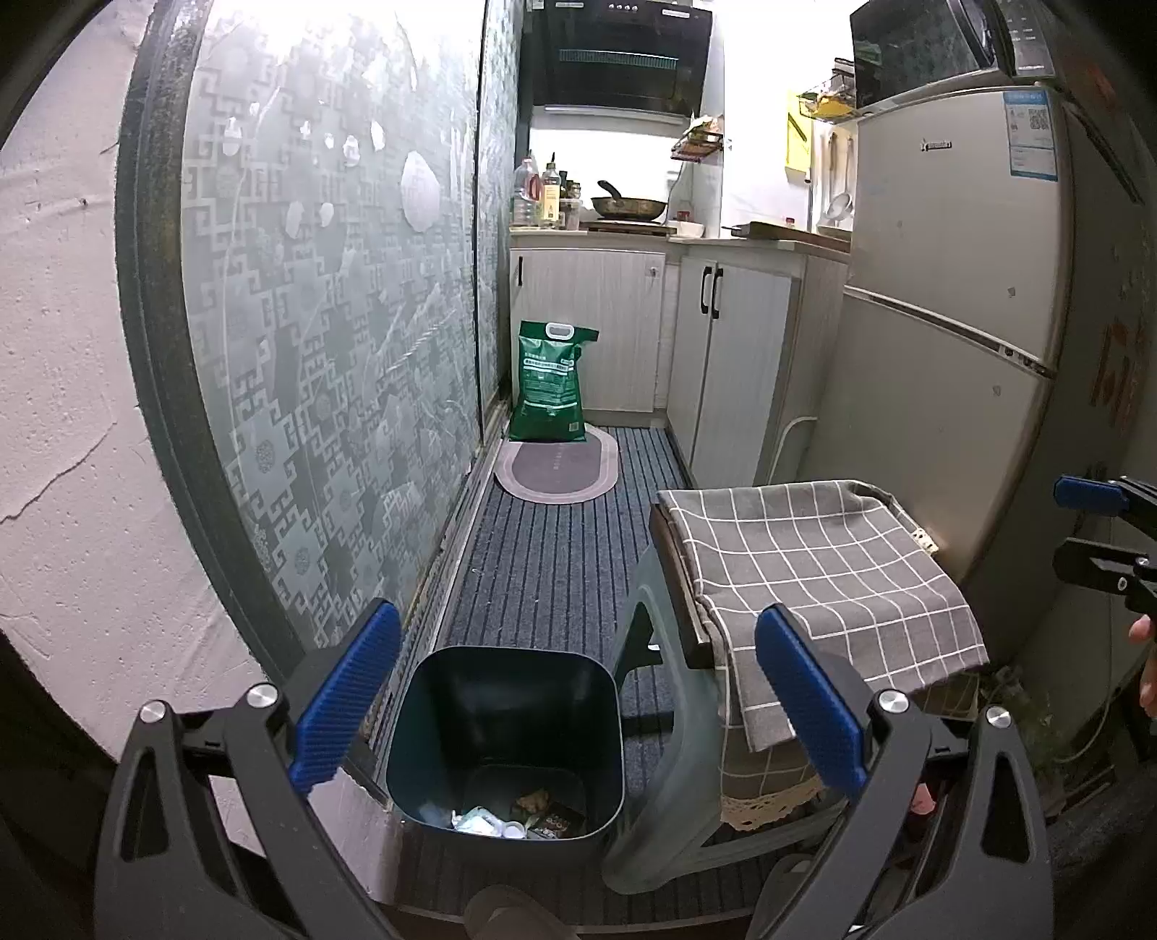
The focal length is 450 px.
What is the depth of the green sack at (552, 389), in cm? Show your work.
Actual span ≈ 41.7 cm
Endpoints: (547, 441), (559, 323)
Apparent span = √((559 − 547)² + (441 − 323)²) = 119 px
Distance from the camera = focal length × actual span / apparent span = 450 × 41.7 / 119 = 157.7 cm
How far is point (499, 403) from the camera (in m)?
1.540
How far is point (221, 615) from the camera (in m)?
0.212
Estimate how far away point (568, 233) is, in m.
1.349
